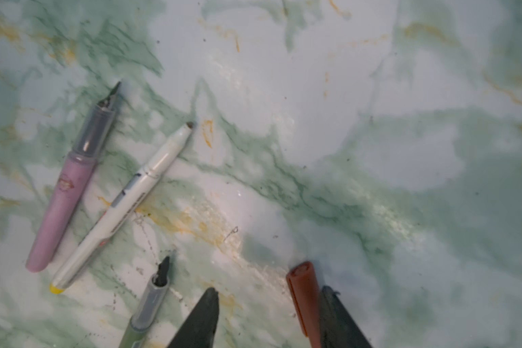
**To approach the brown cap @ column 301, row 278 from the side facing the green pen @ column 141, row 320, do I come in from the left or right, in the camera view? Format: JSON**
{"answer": "left"}

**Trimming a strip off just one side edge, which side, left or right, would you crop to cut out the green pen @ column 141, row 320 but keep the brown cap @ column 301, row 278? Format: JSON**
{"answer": "left"}

